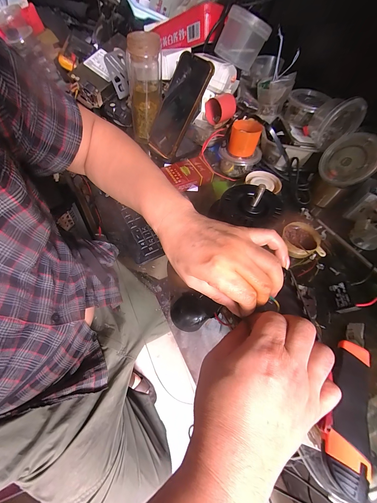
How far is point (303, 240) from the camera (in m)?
0.331
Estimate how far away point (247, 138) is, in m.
0.379
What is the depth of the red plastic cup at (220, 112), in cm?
41.3
